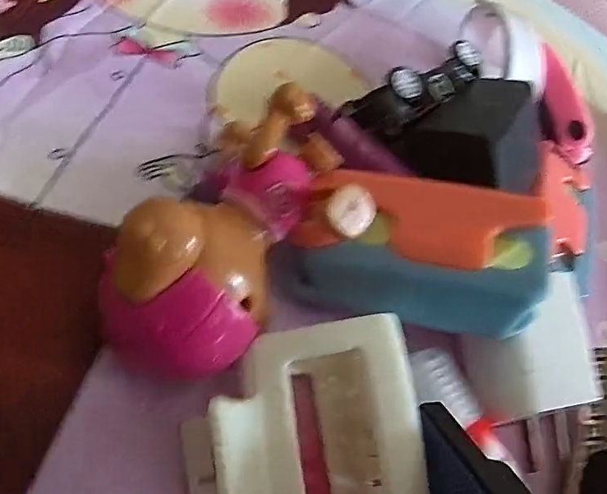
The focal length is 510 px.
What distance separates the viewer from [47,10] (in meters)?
0.167

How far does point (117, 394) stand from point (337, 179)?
80 millimetres

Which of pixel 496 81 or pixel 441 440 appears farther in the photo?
pixel 496 81

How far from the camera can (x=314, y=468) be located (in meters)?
0.101

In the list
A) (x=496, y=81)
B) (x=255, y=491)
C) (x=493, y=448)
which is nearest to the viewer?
(x=255, y=491)

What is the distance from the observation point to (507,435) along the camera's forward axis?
0.455ft

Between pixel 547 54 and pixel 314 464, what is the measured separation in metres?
0.186

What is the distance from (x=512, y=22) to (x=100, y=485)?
21.6cm

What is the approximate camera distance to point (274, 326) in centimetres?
13.2

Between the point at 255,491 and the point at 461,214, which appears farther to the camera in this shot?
the point at 461,214

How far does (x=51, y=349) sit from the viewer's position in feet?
0.357

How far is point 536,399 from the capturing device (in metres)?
0.121

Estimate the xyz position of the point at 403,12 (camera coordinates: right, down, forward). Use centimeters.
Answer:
(5.5, -11.6, 23.3)

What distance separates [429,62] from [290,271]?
136 mm

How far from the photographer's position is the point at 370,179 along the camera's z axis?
136 mm

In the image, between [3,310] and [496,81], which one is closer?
[3,310]

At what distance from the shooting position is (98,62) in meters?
0.162

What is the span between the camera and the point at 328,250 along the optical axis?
0.130 m

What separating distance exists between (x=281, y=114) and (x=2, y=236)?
0.080m

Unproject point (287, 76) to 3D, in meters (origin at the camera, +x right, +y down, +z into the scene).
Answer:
(-0.004, -0.065, 0.186)

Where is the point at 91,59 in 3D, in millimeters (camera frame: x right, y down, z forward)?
(-73, -69, 162)

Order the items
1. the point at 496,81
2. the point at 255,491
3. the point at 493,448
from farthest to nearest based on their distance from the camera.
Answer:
the point at 496,81 → the point at 493,448 → the point at 255,491

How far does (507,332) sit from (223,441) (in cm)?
7.3
